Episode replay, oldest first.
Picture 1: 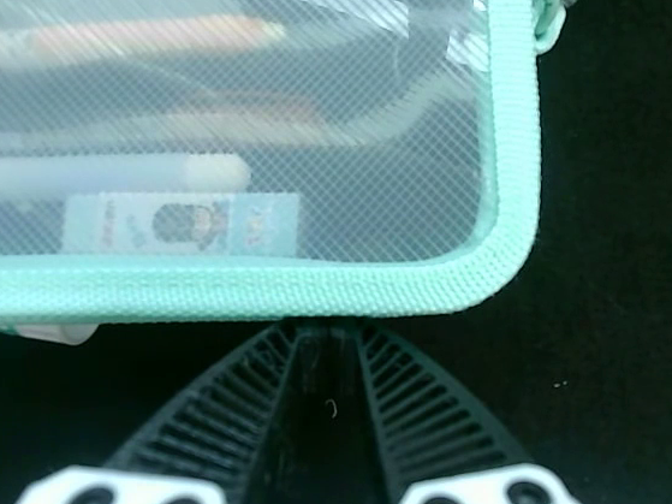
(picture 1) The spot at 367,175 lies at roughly 0.133 m from the camera.
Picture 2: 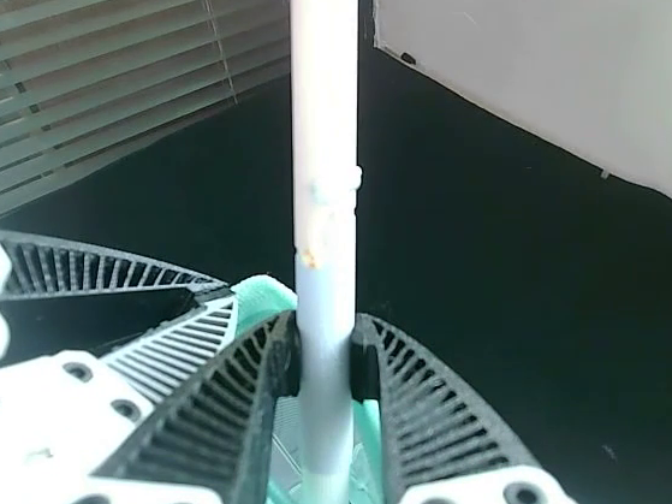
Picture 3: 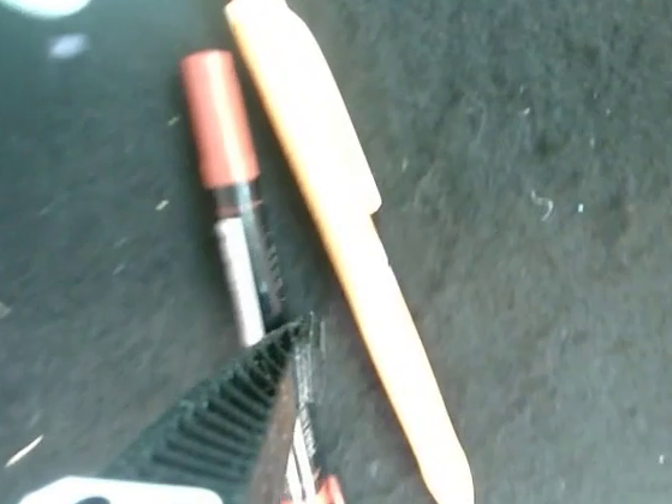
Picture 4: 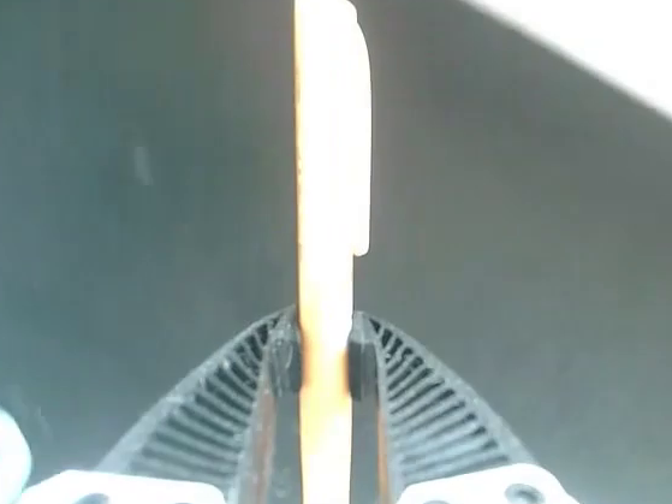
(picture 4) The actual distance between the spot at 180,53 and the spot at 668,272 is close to 0.303 m.
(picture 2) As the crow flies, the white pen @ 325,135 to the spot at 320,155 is 0.004 m.
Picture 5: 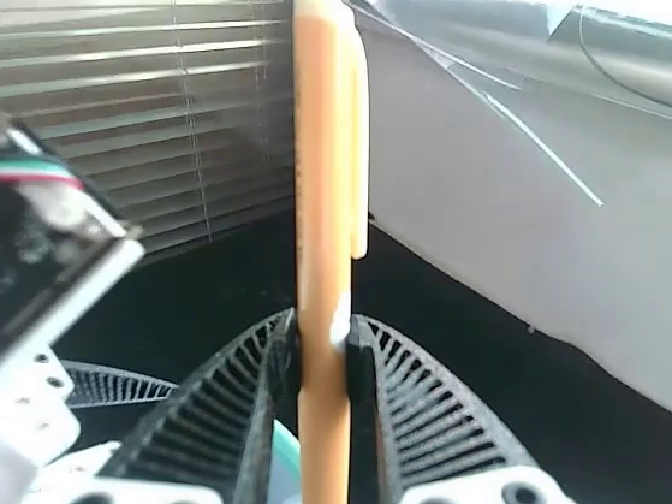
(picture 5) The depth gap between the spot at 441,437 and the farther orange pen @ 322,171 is 0.026 m.
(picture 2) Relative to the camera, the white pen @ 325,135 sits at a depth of 0.110 m.
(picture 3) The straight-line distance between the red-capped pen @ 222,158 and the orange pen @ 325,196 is 0.025 m.
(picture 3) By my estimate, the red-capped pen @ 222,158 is 0.126 m from the camera.
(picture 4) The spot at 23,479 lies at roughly 0.230 m from the camera.
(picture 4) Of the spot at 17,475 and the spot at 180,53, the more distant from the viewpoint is the spot at 180,53.
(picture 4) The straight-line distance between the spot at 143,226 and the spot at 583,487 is 0.251 m.
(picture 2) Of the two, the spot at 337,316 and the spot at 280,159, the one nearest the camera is the spot at 337,316.
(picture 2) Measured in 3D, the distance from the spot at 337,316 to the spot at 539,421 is 0.272 m.
